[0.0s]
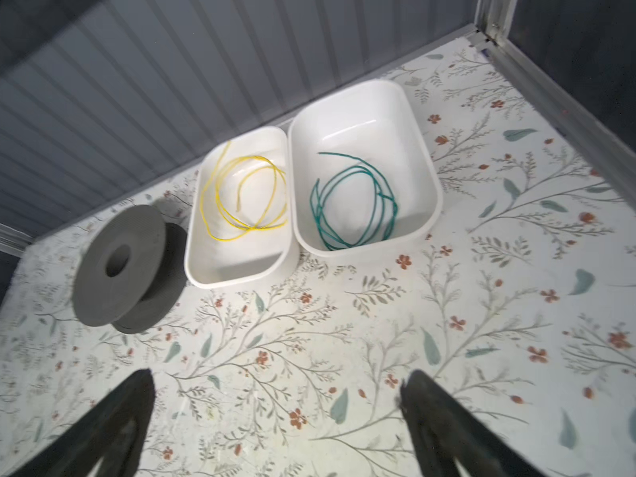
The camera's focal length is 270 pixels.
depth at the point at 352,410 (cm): 29.1
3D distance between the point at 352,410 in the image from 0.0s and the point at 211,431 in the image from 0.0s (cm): 17.6
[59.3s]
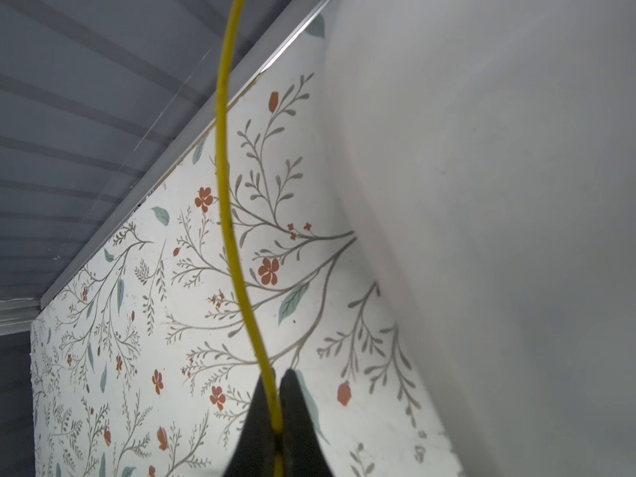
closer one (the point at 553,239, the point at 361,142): point at 553,239
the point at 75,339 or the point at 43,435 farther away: point at 43,435
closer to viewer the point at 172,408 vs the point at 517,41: point at 517,41
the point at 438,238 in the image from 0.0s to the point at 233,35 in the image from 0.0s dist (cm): 42.1
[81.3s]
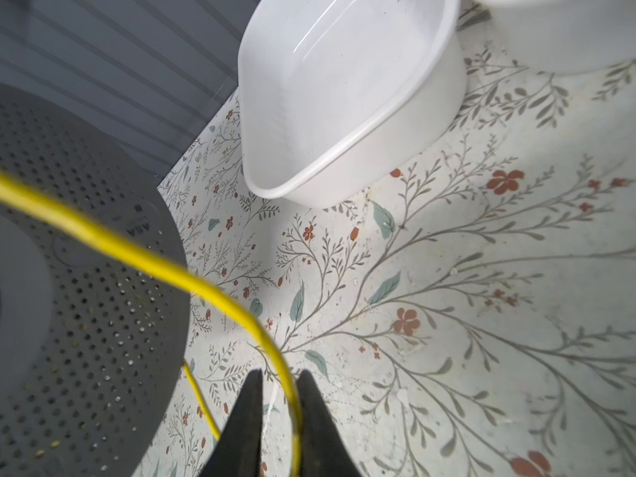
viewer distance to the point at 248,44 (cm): 28.9
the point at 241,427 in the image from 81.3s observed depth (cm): 6.6
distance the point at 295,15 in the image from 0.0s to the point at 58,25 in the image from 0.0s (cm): 35.6
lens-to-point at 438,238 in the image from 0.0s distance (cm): 34.1
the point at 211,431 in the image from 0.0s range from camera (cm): 31.6
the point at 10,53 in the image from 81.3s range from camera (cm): 35.0
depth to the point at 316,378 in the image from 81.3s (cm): 20.1
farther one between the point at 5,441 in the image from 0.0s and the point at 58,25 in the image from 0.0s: point at 5,441 in the image from 0.0s
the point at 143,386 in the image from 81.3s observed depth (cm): 10.5
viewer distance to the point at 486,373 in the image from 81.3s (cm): 14.4
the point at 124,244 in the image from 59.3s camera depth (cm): 23.9
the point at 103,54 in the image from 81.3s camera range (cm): 38.2
